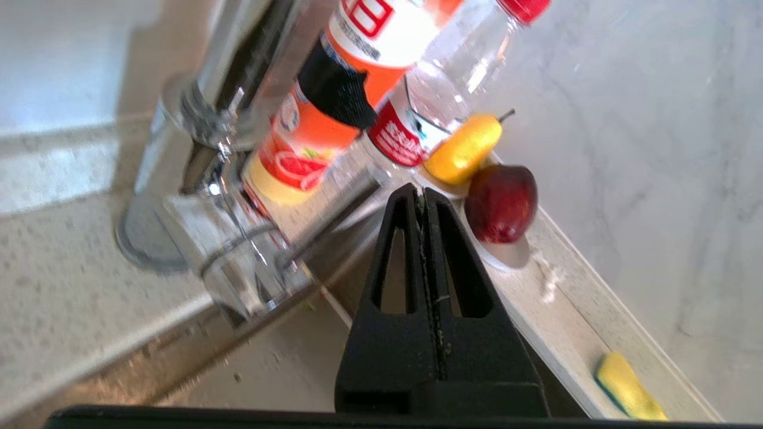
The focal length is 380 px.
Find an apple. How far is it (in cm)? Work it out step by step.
Location: (501, 203)
Opposite edges: (496, 244), (505, 165)
Size in pixels = √((505 − 496)² + (244 − 165)²) = 80 px
Actual size ≈ 8.4 cm
Distance from the camera = focal length × actual size / size in pixels = 380 × 8.4 / 80 = 39.9 cm
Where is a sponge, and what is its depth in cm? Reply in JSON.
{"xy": [626, 381], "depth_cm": 39.9}
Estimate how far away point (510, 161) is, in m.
0.464
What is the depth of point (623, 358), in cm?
42.8
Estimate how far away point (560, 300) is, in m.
0.450
